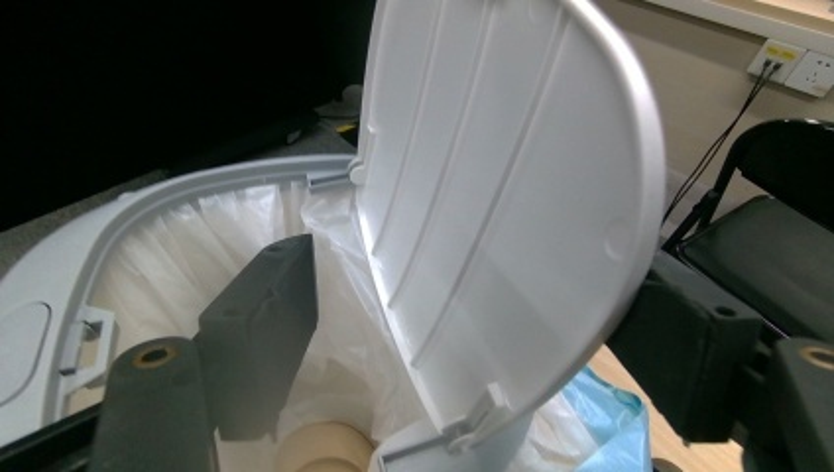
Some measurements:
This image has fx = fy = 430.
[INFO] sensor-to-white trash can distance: 12.7 centimetres
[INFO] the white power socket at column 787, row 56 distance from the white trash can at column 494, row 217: 133.3 centimetres
